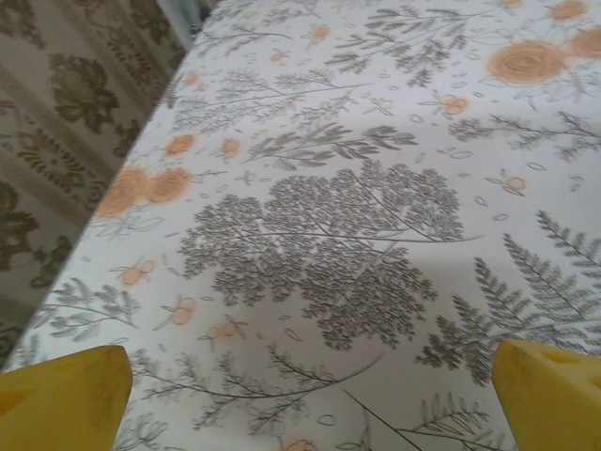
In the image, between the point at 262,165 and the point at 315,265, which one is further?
the point at 262,165

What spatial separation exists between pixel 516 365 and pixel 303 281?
0.365ft

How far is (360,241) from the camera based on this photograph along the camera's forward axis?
187 mm

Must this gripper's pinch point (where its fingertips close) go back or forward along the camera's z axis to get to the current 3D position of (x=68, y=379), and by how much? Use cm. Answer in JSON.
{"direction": "back", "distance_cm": 2.1}

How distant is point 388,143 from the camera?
0.217 metres

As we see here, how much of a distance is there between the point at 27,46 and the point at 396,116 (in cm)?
28.6

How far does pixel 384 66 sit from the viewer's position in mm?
256

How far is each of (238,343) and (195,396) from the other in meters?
0.030

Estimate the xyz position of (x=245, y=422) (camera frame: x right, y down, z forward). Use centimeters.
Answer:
(-2.5, 8.4, 15.6)

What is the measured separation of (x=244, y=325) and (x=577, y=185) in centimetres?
17.2

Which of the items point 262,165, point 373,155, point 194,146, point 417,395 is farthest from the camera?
point 194,146

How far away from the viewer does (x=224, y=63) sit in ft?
1.048

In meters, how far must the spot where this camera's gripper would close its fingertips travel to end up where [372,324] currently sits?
0.076

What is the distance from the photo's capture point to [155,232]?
23.2cm

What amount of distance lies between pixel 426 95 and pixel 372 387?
0.577ft

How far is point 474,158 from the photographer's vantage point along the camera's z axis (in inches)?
7.67

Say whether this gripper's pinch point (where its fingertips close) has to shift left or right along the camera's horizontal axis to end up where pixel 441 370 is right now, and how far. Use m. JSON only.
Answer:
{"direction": "right", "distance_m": 0.054}

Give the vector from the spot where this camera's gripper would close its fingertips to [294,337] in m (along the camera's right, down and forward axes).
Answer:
(-0.006, 0.017, 0.076)

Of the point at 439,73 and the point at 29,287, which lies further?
the point at 29,287

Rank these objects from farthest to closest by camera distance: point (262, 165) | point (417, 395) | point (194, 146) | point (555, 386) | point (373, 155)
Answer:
point (194, 146), point (262, 165), point (373, 155), point (417, 395), point (555, 386)

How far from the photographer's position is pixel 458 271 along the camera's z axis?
165 millimetres

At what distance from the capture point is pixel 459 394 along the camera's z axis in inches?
5.49

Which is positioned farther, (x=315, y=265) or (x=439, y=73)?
(x=439, y=73)

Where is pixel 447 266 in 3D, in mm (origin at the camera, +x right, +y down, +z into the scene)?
(66, 18, 168)

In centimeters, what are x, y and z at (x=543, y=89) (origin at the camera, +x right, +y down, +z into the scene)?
(13.6, -7.8, 20.6)

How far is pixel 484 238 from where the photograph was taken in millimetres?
170

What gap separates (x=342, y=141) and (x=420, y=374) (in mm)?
141
